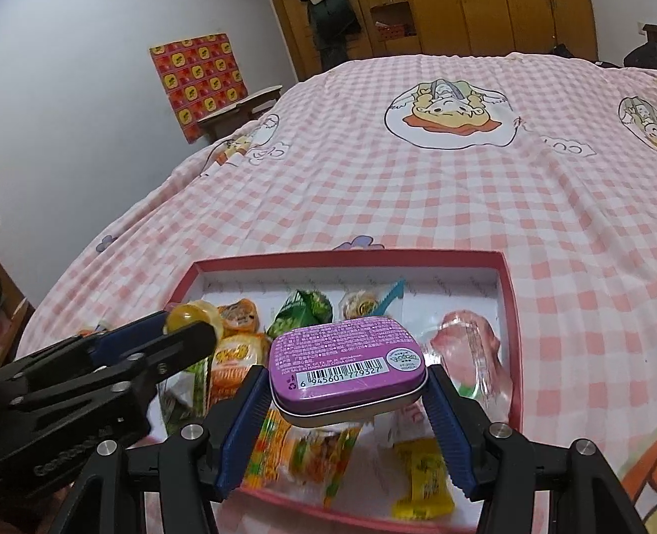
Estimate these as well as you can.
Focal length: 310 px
Report the depth difference of the pink pouch @ <474, 350> with respect to the purple mint tin @ <348, 355>.
=> approx. 3.6 cm
9 cm: is the yellow candy @ <421, 476> farther than that from the camera? Reply YES or NO.
=> YES
what is distance between the shallow red box @ <508, 305> and the pink pouch @ <474, 350>
=> approx. 4.5 cm
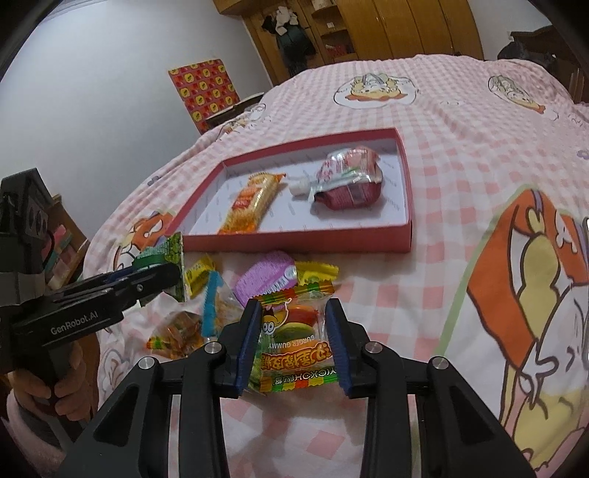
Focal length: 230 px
30 cm: is the purple packet @ <265, 279> farther than that from the camera? Reply YES or NO.
=> NO
what is distance between the burger gummy packet @ <294, 346> and the green packet @ <169, 257>
=> approx. 12.8 cm
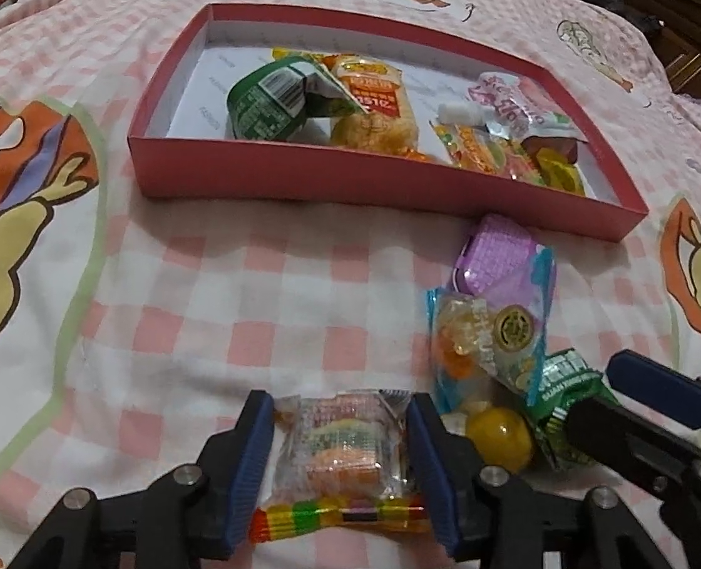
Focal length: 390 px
23 cm: is the yellow ball @ <499, 433> farther than that from the camera? Reply YES or NO.
=> NO
what is distance between pixel <475, 389> and the red tray @ <370, 180>
=> approx. 8.9 cm
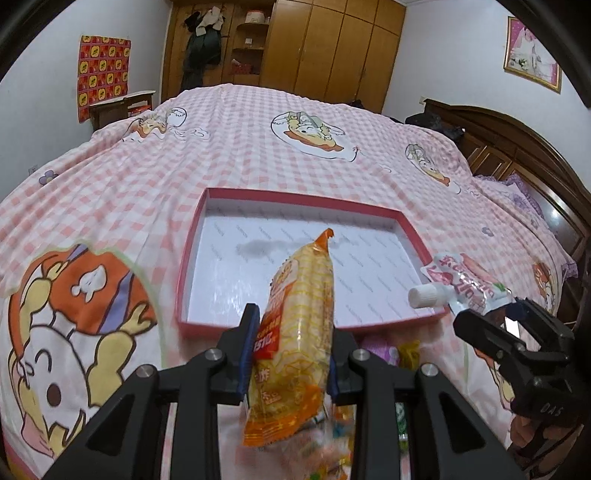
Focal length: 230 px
71 cm: is the pink checked bed @ <255, 144> farther than that from the camera? Reply YES or NO.
=> NO
what is distance between pixel <351, 117> and the pink checked bed @ <255, 144>
=> approx. 56.3 cm
